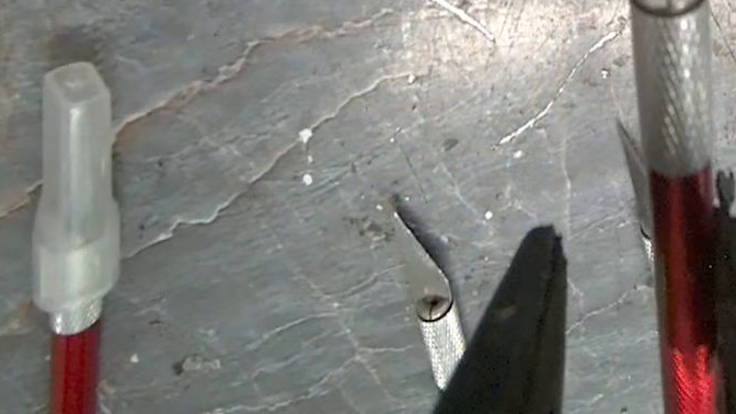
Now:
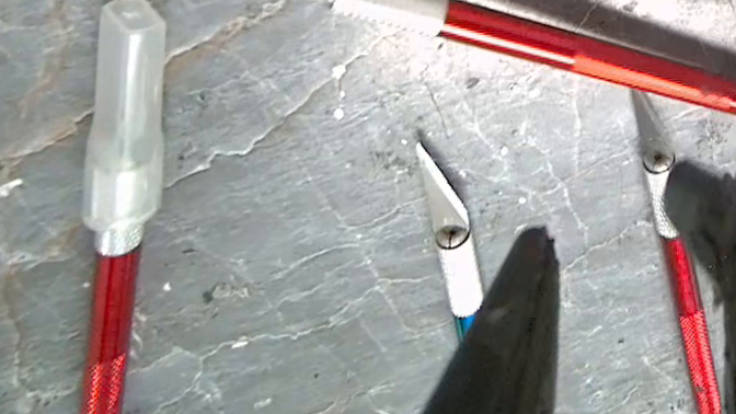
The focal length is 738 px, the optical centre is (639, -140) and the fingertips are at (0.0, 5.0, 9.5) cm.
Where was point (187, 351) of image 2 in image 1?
out of view
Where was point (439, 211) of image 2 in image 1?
[420, 280]
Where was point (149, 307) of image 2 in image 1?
[117, 379]
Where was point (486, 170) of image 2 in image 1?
[470, 235]
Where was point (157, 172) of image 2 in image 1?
[112, 245]
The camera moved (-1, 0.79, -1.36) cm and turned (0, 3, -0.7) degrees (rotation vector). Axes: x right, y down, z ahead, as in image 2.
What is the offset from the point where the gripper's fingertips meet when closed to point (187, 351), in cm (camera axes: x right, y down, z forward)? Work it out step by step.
Match in image 1: out of view, so can't triangulate
Estimated depth ≈ 16.2 cm
Right of the camera ≈ -10.0 cm
Down from the camera ≈ 10.1 cm
Offset = (right, down, depth) − fingertips = (-10.0, 10.1, 16.2) − (0.0, 5.0, 9.5) = (-10.0, 5.1, 6.7) cm
Between the fingers? no
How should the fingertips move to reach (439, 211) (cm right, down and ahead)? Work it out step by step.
Match in image 1: (420, 280)
Lens distortion: small
With the camera's turn undone = (420, 280) rotated by (0, -3, 0.7) degrees = (372, 284)
Parallax in y = 284 − 211 = 73 px
Pixels from centre = 284 − (-140) = 424 px
Depth = (focal length × move down − pixels from centre × move ahead) / parallax = (738 × 0.79 − 424 × (-1.36)) / 73 = (583.02 − (-576.64)) / 73 = 1159.66 / 73 = 15.9 cm
Right of the camera ≈ -4.3 cm
Down from the camera ≈ 7.1 cm
Offset = (right, down, depth) − fingertips = (-4.3, 7.1, 15.9) − (0.0, 5.0, 9.5) = (-4.3, 2.1, 6.4) cm
Between the fingers? no
